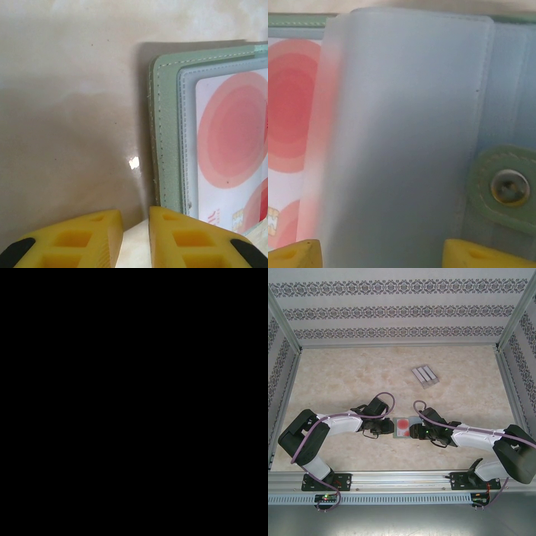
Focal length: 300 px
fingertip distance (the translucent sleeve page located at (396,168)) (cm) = 3
